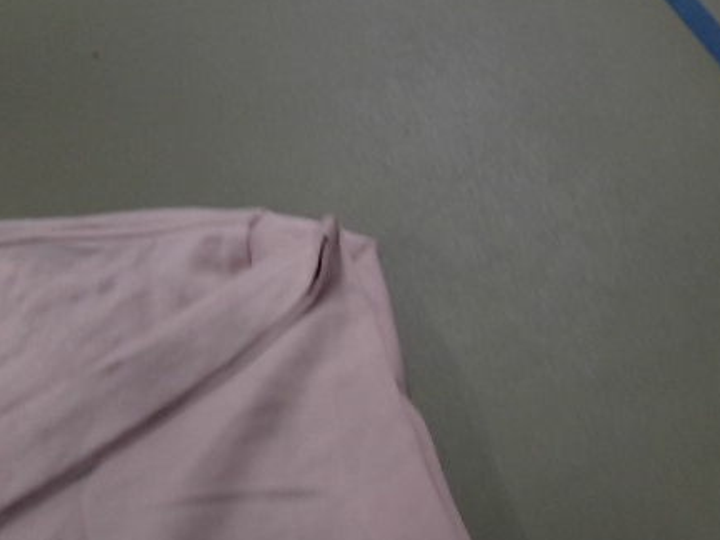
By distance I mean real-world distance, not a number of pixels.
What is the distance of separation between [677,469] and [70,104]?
0.270 m

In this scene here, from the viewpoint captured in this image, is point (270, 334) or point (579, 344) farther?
point (270, 334)

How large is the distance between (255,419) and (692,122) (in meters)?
0.180

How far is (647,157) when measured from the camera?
26.3 cm

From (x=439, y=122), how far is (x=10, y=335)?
174mm

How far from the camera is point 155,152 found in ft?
1.011

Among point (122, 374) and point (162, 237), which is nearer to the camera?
point (122, 374)

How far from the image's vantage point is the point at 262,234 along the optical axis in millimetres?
278

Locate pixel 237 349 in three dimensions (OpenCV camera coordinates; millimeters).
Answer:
(-41, 27, 261)

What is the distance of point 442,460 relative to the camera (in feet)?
0.760

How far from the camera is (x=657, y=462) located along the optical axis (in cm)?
21.8

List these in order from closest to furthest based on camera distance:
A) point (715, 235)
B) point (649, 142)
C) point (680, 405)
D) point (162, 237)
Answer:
point (680, 405) < point (715, 235) < point (649, 142) < point (162, 237)

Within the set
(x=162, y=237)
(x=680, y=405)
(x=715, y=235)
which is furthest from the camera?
(x=162, y=237)

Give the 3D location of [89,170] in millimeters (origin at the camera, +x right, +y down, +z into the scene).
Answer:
(-106, -39, 311)

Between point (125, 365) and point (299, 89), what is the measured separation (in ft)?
0.409

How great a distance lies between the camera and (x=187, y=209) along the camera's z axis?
0.292 metres

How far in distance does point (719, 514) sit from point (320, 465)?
0.116 metres

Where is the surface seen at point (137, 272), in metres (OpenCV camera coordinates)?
(-0.080, 0.001, 0.284)

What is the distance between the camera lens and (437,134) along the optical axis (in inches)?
11.22

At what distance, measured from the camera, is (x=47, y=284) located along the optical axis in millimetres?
290

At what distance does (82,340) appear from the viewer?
27.6 centimetres

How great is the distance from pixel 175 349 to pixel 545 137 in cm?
14.9

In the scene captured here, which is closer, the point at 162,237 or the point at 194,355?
the point at 194,355
